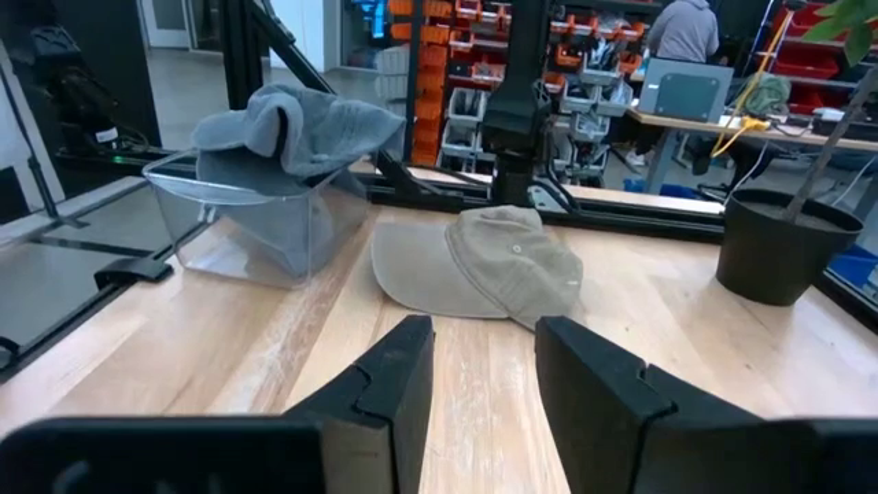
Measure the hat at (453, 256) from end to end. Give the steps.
True size ≈ 20.0 cm
Opposite edges: (372, 244), (580, 276)
Apparent size = √((580 − 372)² + (276 − 244)²) = 210 px
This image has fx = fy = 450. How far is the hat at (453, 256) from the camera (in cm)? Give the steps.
Depth = focal length × true size / apparent size = 450 × 20.0 / 210 = 42.9 cm
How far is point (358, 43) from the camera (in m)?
4.812
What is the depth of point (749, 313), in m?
0.452
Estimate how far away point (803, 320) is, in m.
0.448
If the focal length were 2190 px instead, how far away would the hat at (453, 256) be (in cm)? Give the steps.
Depth = focal length × true size / apparent size = 2190 × 20.0 / 210 = 208.6 cm
